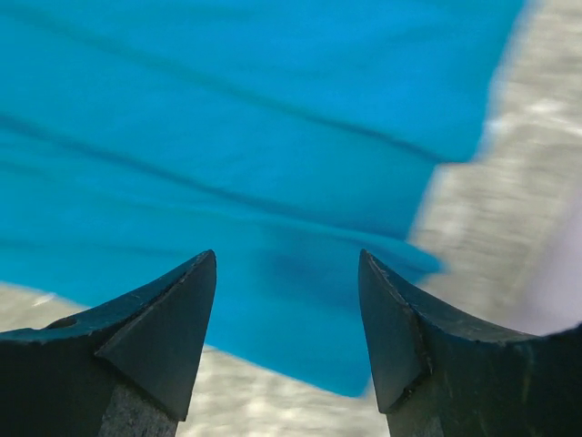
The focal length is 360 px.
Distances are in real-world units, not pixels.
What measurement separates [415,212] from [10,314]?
234mm

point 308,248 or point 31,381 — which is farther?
point 308,248

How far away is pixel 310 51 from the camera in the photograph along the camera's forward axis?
18.1 centimetres

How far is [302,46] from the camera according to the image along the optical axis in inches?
7.11

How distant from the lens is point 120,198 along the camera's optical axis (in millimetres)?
189

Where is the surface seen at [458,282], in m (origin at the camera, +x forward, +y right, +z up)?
(0.216, 0.097, -0.040)

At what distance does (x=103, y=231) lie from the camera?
0.19 meters

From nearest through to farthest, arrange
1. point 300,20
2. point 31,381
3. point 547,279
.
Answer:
point 31,381
point 300,20
point 547,279

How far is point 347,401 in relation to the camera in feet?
0.74

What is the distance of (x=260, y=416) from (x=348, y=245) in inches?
4.77

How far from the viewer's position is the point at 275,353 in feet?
0.70

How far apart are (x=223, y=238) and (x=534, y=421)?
171mm

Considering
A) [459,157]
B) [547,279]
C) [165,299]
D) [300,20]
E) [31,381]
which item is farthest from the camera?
[547,279]

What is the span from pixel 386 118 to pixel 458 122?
0.132 ft

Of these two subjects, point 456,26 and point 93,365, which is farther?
point 456,26

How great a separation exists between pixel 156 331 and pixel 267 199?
11.6cm

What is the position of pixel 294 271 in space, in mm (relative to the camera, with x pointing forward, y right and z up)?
(205, -2, -31)

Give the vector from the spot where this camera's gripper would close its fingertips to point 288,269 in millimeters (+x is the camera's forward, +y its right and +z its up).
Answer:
(56, 0, -12)

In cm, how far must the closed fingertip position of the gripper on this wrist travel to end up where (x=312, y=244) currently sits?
5.6

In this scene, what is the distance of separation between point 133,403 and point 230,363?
0.14 metres

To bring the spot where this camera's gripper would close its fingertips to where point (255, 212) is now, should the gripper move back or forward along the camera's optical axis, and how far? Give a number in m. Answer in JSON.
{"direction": "forward", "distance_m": 0.049}

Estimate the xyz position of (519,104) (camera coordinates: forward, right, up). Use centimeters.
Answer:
(19.9, 12.5, 6.3)

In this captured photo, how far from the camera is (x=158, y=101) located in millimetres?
180

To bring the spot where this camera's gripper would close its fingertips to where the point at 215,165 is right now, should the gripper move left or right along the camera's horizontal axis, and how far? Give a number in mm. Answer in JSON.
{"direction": "left", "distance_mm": 39}

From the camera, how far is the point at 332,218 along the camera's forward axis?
0.662ft

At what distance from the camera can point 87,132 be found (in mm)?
180

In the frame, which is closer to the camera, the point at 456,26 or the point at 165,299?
the point at 165,299
